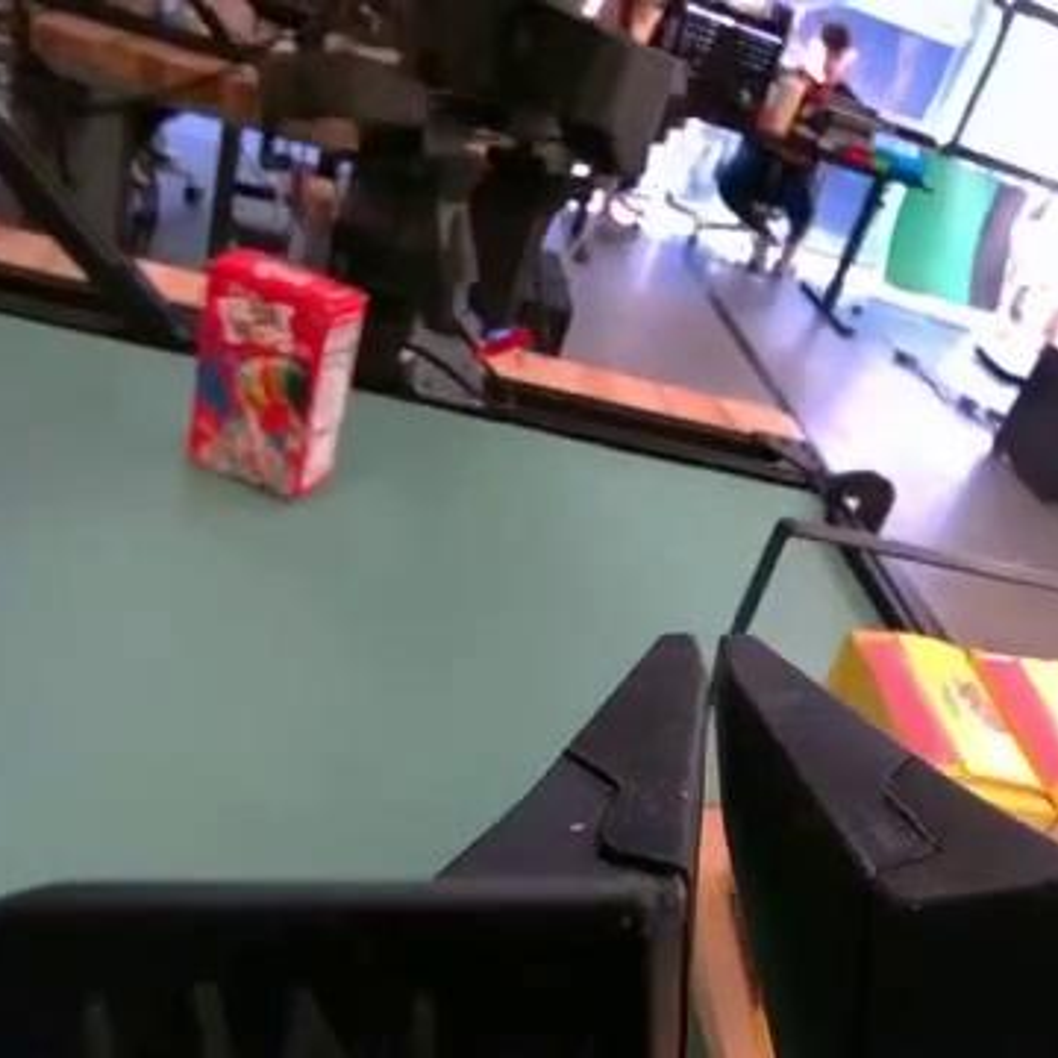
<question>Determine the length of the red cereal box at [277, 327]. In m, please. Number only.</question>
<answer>0.127</answer>
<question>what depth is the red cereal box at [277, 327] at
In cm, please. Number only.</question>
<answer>52.0</answer>
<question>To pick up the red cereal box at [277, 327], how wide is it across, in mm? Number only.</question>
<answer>82</answer>
